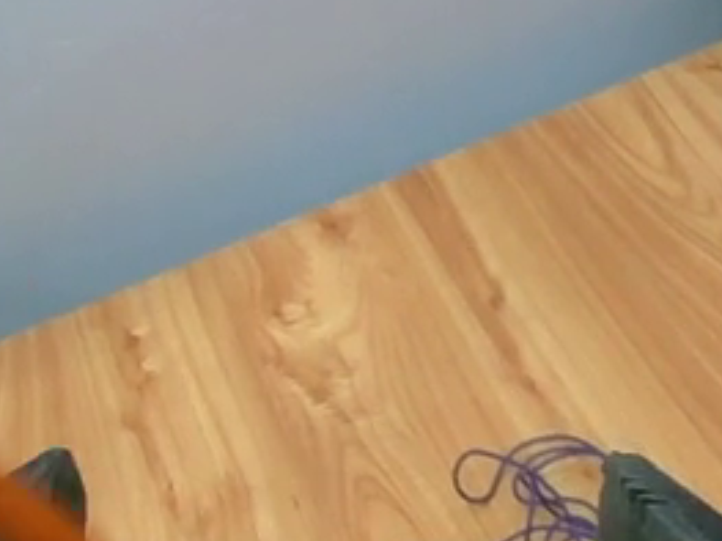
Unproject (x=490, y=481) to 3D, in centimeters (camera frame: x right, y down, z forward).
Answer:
(5.4, 8.8, 48.8)

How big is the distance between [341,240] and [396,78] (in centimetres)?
10.5

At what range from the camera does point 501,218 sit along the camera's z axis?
0.600 metres

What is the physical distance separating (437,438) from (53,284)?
0.269m

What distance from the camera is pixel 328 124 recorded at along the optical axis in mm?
664

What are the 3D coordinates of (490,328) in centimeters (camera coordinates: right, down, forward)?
(6.0, 2.7, 54.9)

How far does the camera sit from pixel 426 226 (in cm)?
60.9

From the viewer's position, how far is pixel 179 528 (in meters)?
0.509

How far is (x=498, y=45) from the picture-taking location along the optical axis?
0.669 metres

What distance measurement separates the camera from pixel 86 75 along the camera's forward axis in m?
0.602

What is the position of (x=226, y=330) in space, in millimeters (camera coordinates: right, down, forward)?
(-66, 31, 590)

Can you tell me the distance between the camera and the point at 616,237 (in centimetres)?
57.2

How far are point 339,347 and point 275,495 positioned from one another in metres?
0.086

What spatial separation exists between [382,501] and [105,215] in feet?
0.829

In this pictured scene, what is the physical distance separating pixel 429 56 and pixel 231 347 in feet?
0.658

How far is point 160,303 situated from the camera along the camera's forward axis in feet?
2.018

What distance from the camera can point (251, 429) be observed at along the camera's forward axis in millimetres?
540

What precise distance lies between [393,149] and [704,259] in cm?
20.7
